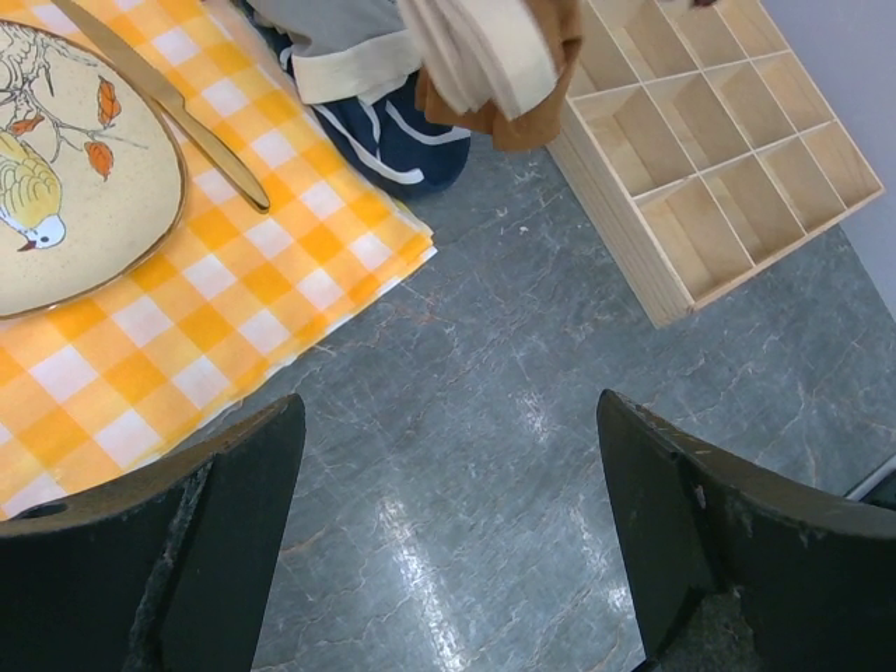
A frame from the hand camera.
Horizontal side of the fingertips where the plate at (91, 161) appears: left
Side of the fabric at (546, 115) the gripper is on (as seen in the image): left
Horizontally, the gripper falls on this side of the knife at (119, 52) in the photo: right
The horizontal direction the fabric at (546, 115) must move in the image to reach the woven checked cloth at (109, 377) is left.
the on-screen vertical direction for getting the knife at (119, 52) to the plate at (91, 161) is down
Vertical direction in the photo, the fabric at (546, 115) to the woven checked cloth at (109, 377): down.
